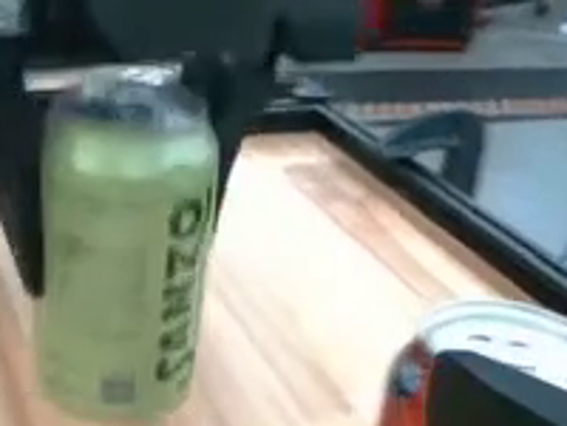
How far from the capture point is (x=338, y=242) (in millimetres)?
603

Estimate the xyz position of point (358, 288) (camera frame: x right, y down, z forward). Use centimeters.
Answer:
(4.0, 4.4, 55.4)

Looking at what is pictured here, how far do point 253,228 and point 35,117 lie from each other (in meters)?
0.31

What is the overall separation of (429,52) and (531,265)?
3.70 metres

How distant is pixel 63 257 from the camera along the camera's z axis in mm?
323

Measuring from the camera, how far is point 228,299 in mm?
520

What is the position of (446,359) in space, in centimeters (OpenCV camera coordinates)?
(1.8, 1.7, 11.1)

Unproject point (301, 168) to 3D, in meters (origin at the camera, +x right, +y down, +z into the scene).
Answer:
(0.010, -0.032, 0.702)

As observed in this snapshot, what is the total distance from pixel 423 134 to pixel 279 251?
18.6 centimetres

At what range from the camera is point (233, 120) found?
1.109 feet

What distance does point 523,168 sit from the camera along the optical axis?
119.54 inches

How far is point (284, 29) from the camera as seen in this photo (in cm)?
33.8

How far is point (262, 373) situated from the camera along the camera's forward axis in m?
0.46

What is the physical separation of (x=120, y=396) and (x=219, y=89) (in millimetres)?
124

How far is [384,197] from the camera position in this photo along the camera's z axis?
2.225 ft

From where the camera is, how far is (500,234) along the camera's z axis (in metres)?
0.60

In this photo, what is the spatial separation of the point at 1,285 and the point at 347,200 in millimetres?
266

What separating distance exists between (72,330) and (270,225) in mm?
282
